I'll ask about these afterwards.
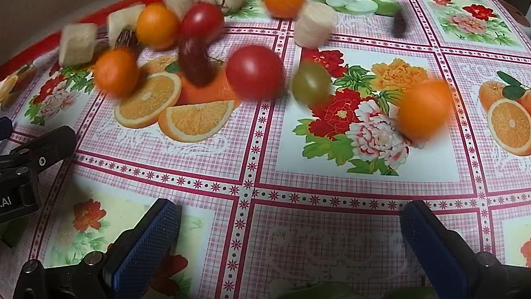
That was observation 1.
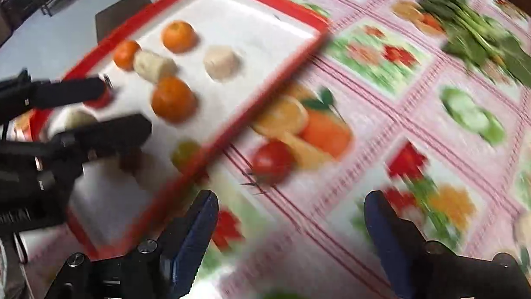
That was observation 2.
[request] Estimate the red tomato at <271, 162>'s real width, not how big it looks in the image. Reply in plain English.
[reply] Measured across, the red tomato at <271, 162> comes to 32 millimeters.
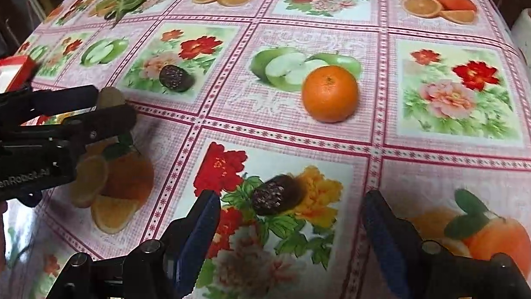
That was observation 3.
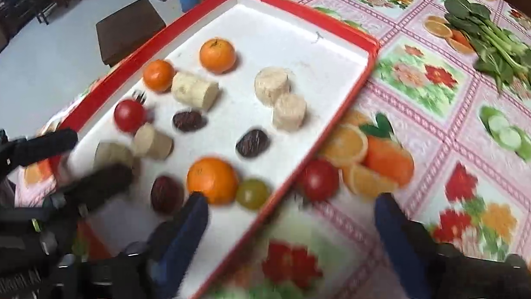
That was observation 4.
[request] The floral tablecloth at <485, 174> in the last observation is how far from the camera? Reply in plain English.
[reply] Along the camera's viewing axis, the floral tablecloth at <485, 174> in the last observation is 192 millimeters out.
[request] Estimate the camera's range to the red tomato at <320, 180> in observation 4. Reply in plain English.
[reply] The distance from the camera to the red tomato at <320, 180> in observation 4 is 173 millimeters.
